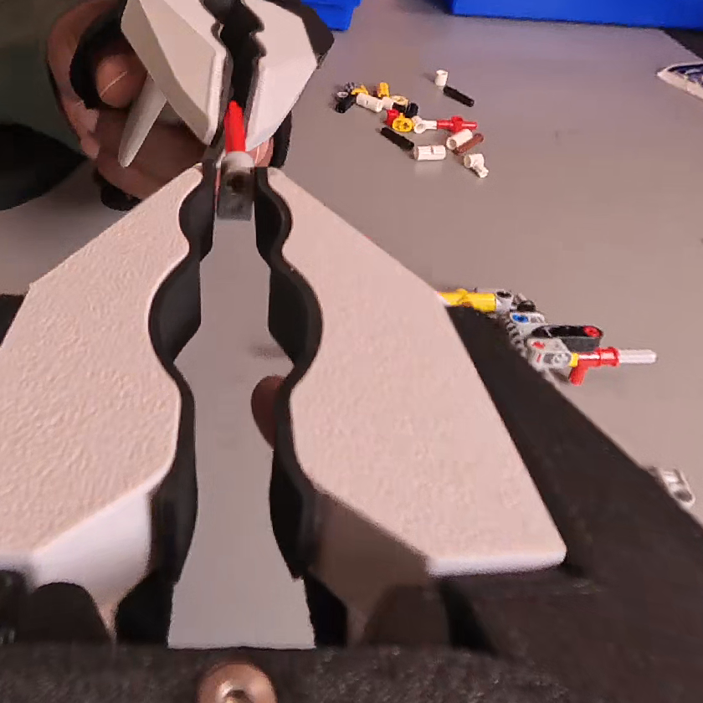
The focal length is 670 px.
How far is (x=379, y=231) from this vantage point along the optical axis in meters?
0.34

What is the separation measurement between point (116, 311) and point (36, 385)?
0.02 meters

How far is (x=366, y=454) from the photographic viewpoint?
7.8cm

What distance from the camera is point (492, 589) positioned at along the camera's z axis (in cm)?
6.8

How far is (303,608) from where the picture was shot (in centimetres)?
21.0

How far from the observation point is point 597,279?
334 mm

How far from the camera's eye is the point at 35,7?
0.937ft

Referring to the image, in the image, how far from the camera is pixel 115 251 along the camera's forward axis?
9.9cm

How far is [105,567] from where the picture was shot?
0.07 m

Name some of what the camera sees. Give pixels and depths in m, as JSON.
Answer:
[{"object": "grey table", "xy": [612, 212], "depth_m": 0.374}, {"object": "grey connector", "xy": [233, 191], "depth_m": 0.145}, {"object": "red axle", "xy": [233, 123], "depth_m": 0.157}]

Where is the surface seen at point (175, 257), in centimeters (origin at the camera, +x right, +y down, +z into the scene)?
(-2.7, -1.4, 9.9)

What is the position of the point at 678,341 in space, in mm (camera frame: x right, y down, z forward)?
(134, -8, 313)
